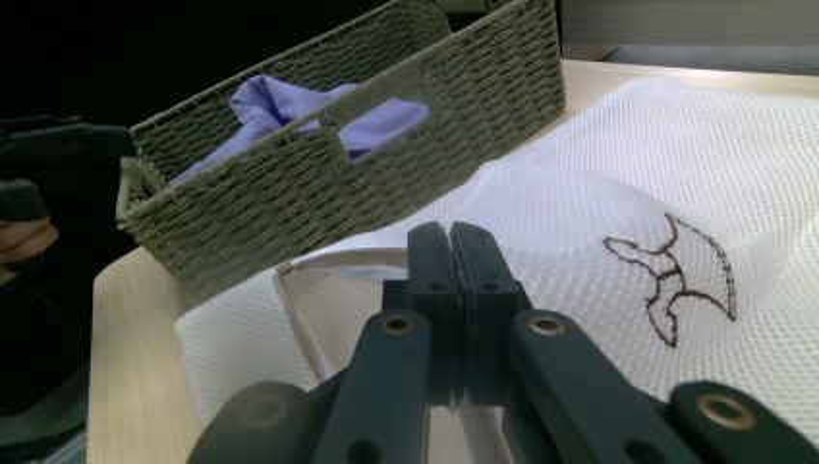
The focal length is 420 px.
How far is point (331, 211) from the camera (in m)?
0.331
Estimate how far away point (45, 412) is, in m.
1.134
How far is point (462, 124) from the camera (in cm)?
36.2
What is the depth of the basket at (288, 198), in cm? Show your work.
Real size ≈ 37.3 cm
Edges: (132, 233), (555, 35)
Apparent size = √((555 - 132)² + (233 - 35)²) = 467 px
Distance from the camera = focal length × real size / apparent size = 420 × 37.3 / 467 = 33.5 cm
